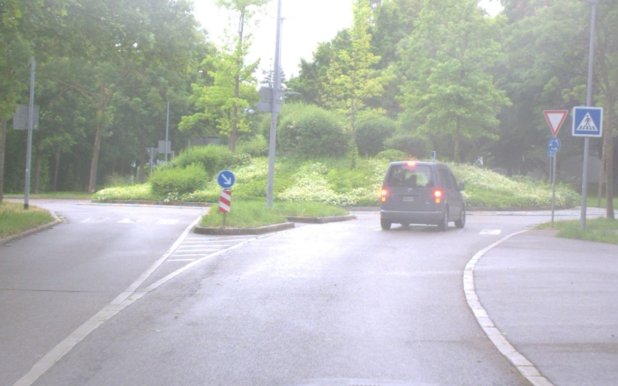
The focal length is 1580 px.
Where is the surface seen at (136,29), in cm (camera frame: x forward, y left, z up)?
(3446, 377, 357)

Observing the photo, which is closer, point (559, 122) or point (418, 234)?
point (418, 234)

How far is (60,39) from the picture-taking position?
34261 mm

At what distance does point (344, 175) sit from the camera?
194 ft

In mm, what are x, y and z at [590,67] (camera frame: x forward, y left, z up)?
(46813, -8322, 3685)

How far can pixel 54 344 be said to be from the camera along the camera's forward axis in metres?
14.6

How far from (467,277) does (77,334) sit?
36.1 ft

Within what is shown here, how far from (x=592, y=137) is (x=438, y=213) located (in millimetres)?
4346

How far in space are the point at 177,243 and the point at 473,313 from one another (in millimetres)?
15472

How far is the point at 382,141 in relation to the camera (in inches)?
2634

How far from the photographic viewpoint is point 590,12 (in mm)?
49490

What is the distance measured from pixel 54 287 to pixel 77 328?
5744 millimetres

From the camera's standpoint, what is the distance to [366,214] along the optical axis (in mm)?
48062

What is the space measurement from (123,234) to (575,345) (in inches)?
907

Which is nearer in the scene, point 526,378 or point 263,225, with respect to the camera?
point 526,378

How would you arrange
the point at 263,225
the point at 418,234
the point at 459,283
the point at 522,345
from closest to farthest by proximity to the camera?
1. the point at 522,345
2. the point at 459,283
3. the point at 263,225
4. the point at 418,234

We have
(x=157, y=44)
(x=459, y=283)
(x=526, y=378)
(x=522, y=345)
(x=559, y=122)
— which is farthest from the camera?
(x=559, y=122)

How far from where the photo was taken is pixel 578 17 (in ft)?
156

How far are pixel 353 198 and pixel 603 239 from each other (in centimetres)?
1839

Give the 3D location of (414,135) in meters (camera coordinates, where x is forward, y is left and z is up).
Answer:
(67.24, -4.52, 2.44)

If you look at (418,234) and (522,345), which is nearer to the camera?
(522,345)

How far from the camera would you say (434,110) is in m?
70.1

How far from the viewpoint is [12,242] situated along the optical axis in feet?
101
